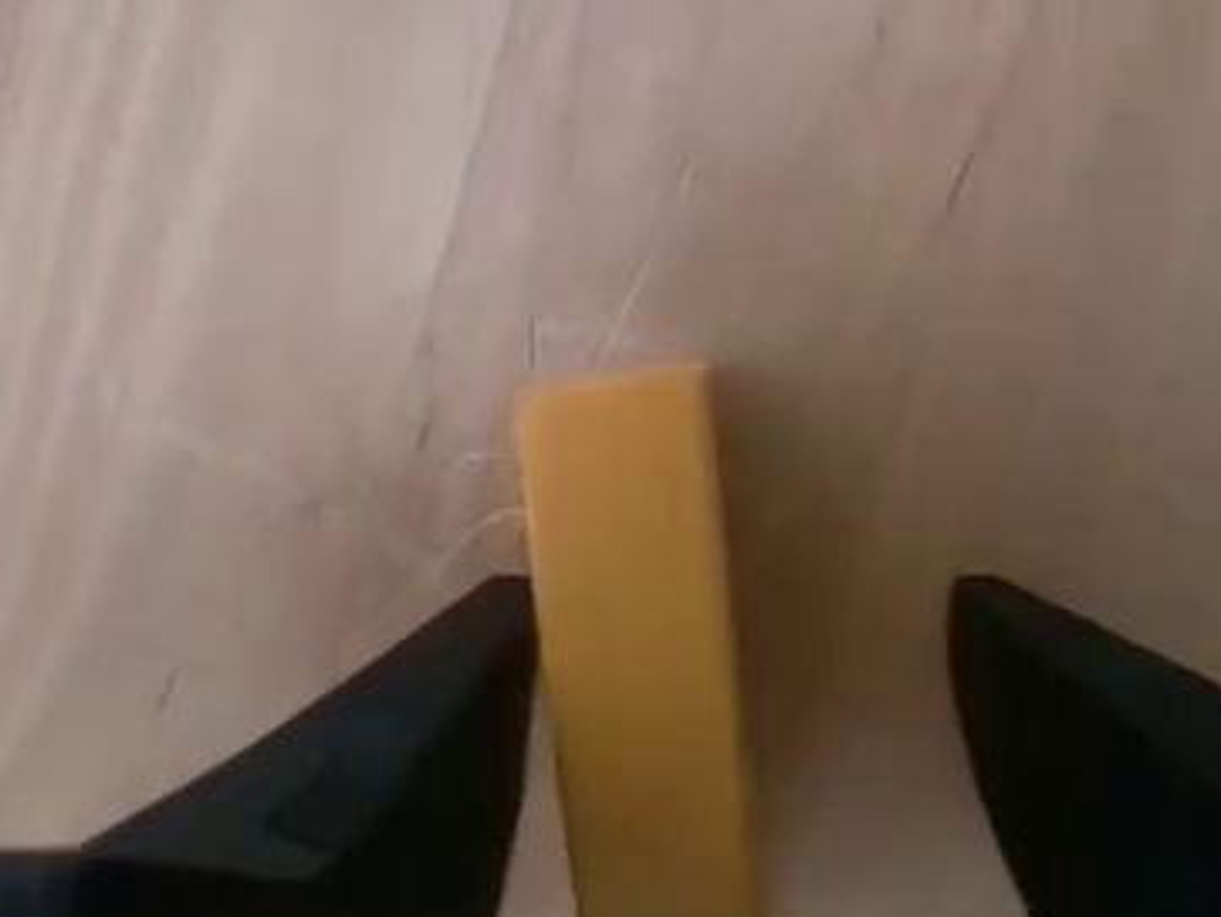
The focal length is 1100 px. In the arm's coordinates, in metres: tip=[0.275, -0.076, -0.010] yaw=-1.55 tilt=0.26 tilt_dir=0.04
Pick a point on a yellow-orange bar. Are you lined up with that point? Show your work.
Yellow-orange bar: pixel (640, 712)
Where the gripper would land: (732, 637)
Gap right in the picture ~ -0.009 m
Gap up in the picture ~ 0.001 m
Picture right, in the arm's axes = (cos(yaw), sin(yaw)) = (cos(-1.55), sin(-1.55)) = (0.021, -1.000)
Picture up, in the arm's axes = (-sin(yaw), cos(yaw)) = (1.000, 0.021)
Move = gap right * picture right + gap up * picture up = -0.009 * (0.021, -1.000) + 0.001 * (1.000, 0.021) = (0.001, 0.009) m
Target = tip + move = (0.275, -0.076) + (0.001, 0.009) = (0.276, -0.067) m
Distance to move = sqrt(0.001**2 + 0.009**2) = 0.009 m
Lined up (within 0.02 m)? 0.009 < 0.02, so yes
